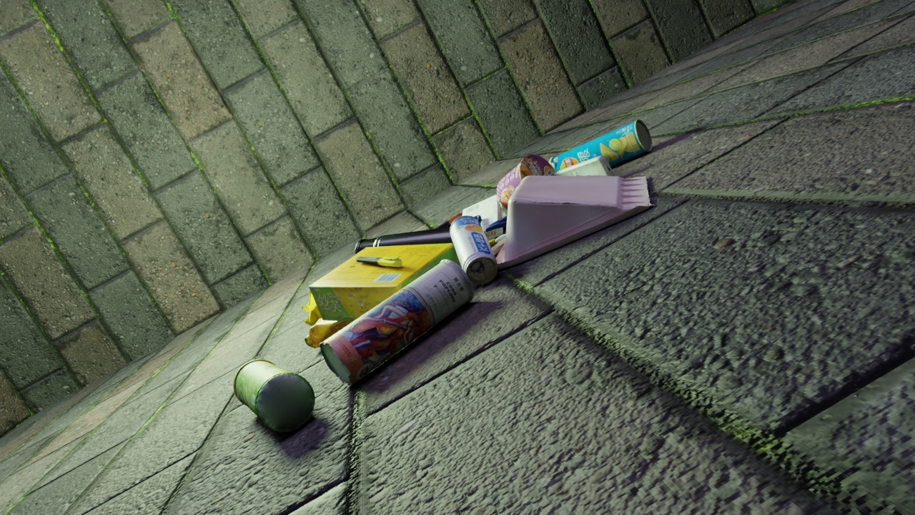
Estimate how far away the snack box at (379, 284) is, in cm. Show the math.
Edges: (320, 317), (450, 243)
Actual span parallel to the image plane ~ 25.0 cm
Span in pixels = sqrt((450 - 320)**2 + (317 - 243)**2) = 150 px
Focal length ~ 660 px
Distance from the camera = focal length * actual span / span in pixels = 660 * 25.0 / 150 = 110.0 cm
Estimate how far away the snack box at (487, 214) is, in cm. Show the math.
Edges: (462, 213), (496, 195)
Actual span parallel to the image plane ~ 8.1 cm
Span in pixels = sqrt((496 - 462)**2 + (213 - 195)**2) = 38 px
Distance from the camera = focal length * actual span / span in pixels = 660 * 8.1 / 38 = 140.7 cm
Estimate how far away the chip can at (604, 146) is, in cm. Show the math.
Edges: (555, 169), (647, 129)
Actual span parallel to the image plane ~ 21.3 cm
Span in pixels = sqrt((647 - 555)**2 + (169 - 129)**2) = 100 px
Distance from the camera = focal length * actual span / span in pixels = 660 * 21.3 / 100 = 140.6 cm
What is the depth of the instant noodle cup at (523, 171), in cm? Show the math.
Edges: (497, 199), (549, 162)
Actual span parallel to the image plane ~ 13.4 cm
Span in pixels = sqrt((549 - 497)**2 + (199 - 162)**2) = 64 px
Distance from the camera = focal length * actual span / span in pixels = 660 * 13.4 / 64 = 138.2 cm
